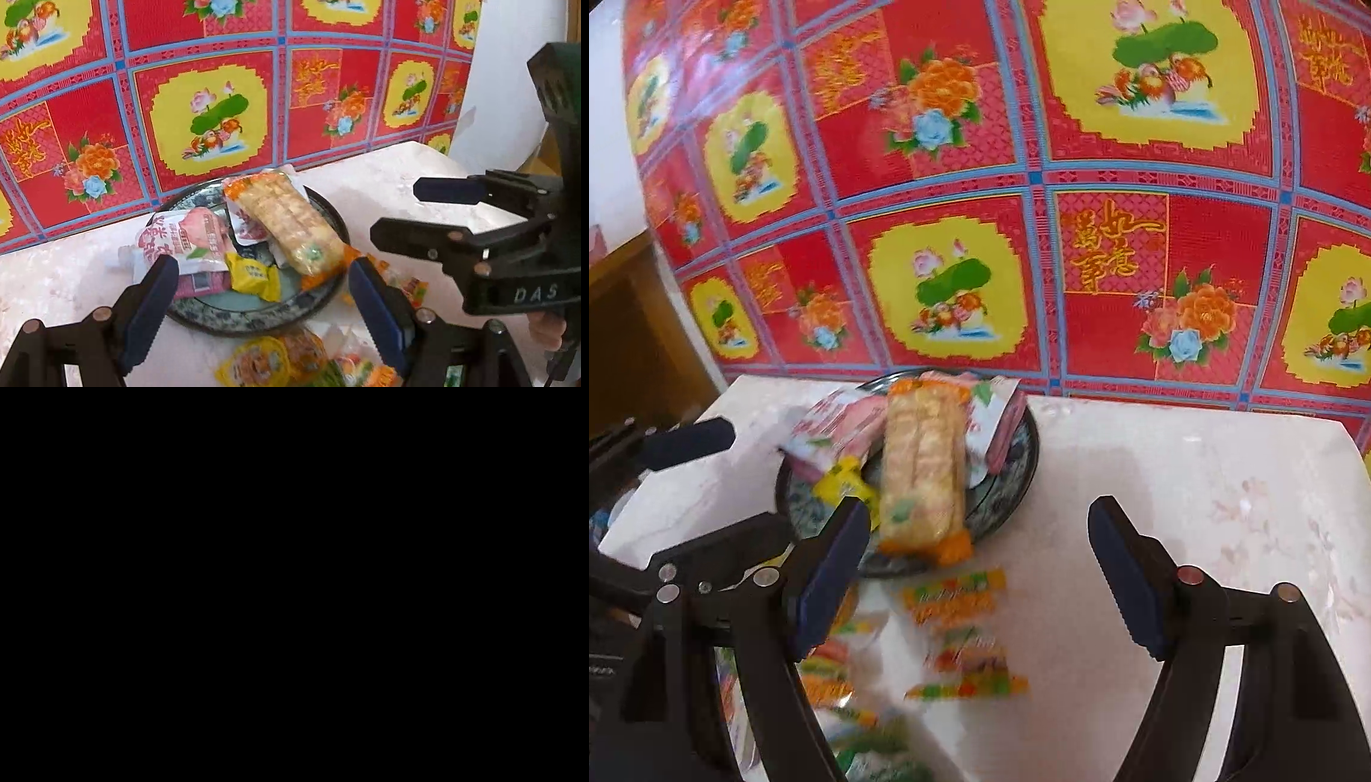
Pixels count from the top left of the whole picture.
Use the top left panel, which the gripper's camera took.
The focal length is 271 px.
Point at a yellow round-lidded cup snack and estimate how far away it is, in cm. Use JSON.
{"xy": [258, 365], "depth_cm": 13.3}
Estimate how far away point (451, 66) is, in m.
0.344
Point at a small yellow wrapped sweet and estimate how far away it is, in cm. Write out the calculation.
Position in the image: (252, 277)
Edges: (248, 294), (258, 260)
Apparent span = √((258 − 248)² + (294 − 260)²) = 35 px
Real span ≈ 2.4 cm
Depth = focal length × real span / apparent span = 271 × 2.4 / 35 = 18.6 cm
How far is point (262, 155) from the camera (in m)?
0.296
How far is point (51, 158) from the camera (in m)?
0.192
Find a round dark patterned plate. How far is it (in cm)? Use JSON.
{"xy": [229, 321], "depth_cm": 16.6}
